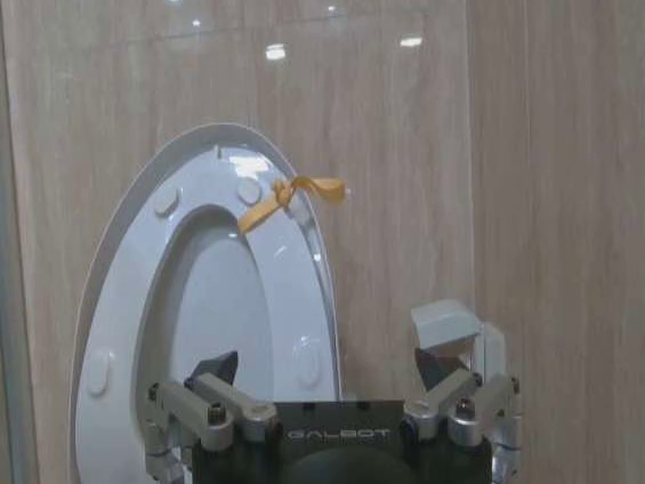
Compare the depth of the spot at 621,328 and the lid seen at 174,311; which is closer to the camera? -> The spot at 621,328
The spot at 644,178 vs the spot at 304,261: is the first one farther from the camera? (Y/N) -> N
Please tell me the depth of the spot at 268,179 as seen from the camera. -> Roughly 21.6 in
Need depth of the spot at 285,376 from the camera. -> Roughly 18.4 in
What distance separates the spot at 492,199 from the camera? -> Roughly 26.7 in
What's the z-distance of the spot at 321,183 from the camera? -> Roughly 20.7 in
